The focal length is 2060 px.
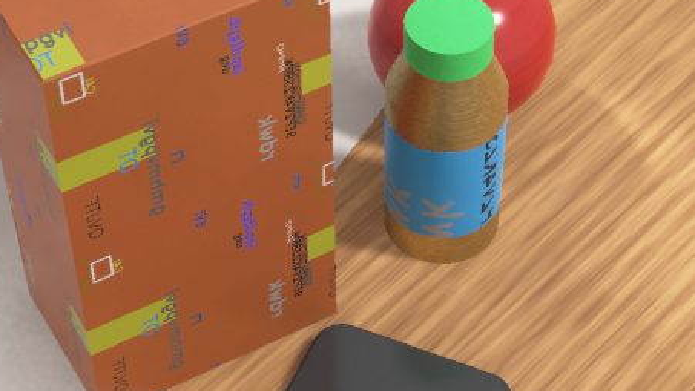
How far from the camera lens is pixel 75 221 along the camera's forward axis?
2.062ft

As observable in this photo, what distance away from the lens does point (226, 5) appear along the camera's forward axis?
59.9 cm

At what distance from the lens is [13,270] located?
0.750 metres

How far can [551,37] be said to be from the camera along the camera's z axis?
0.766m

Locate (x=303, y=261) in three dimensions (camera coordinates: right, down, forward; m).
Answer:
(-0.015, 0.022, 0.703)

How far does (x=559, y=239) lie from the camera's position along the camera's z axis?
757 mm

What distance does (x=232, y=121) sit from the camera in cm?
63.3

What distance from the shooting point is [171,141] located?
0.625 meters

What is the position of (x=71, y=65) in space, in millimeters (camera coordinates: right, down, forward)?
(-77, -37, 584)

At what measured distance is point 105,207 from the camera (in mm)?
631
